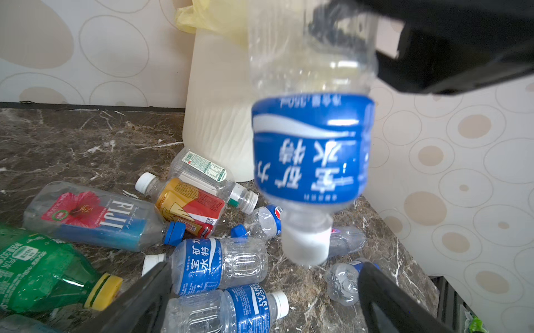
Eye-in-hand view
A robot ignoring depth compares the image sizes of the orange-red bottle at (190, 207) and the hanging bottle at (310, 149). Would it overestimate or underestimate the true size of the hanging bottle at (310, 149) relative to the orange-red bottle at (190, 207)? Overestimate
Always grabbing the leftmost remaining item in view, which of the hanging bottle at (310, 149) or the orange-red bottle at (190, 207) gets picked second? The hanging bottle
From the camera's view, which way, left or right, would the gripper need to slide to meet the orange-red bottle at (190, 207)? Left
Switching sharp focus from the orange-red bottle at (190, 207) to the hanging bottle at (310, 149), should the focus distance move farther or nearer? Nearer
